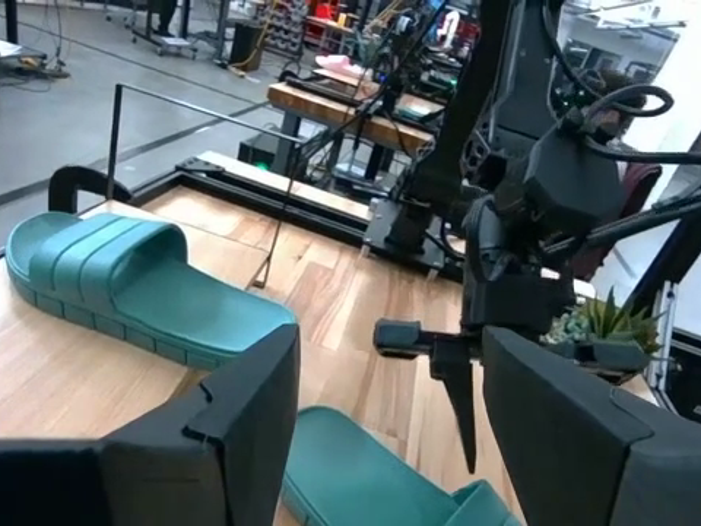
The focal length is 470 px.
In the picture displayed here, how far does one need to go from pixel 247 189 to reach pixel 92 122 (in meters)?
3.19

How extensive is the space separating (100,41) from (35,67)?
5.206 feet

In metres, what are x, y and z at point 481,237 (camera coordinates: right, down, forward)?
(0.093, -0.018, 0.337)

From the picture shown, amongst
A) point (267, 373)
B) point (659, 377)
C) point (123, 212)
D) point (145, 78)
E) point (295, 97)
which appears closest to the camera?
point (267, 373)

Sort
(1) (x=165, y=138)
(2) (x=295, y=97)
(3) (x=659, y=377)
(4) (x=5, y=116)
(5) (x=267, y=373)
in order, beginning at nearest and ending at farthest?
(5) (x=267, y=373), (3) (x=659, y=377), (2) (x=295, y=97), (4) (x=5, y=116), (1) (x=165, y=138)

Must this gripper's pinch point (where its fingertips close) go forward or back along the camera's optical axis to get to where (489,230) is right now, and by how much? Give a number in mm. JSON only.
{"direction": "forward", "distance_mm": 226}

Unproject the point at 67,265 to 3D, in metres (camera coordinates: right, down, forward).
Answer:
(-0.213, 0.002, 0.358)

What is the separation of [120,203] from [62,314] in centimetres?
23.4

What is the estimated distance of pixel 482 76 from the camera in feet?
1.89

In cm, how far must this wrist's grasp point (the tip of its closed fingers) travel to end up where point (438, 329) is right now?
51.9

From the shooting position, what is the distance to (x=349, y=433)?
383 millimetres

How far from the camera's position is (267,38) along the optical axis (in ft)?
16.63

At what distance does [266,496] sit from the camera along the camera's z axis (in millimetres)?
80

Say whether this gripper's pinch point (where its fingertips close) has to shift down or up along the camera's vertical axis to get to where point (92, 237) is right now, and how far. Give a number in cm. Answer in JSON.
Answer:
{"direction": "up", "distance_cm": 4.1}

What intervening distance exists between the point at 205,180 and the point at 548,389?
2.503 ft

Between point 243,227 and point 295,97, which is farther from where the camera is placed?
point 295,97

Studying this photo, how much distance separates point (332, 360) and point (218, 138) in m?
3.62

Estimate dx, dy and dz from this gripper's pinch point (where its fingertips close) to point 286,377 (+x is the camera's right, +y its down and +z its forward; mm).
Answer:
(-23, 2, -20)

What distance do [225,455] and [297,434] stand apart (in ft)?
1.07

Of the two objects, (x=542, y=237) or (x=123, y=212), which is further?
(x=123, y=212)

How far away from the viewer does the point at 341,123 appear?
178.4cm

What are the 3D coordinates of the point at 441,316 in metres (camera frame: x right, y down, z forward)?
(0.125, 0.073, 0.645)

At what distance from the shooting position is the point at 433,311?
0.65 m

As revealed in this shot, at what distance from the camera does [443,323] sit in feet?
2.06

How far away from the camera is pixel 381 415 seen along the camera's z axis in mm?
452

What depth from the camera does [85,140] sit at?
3048 mm
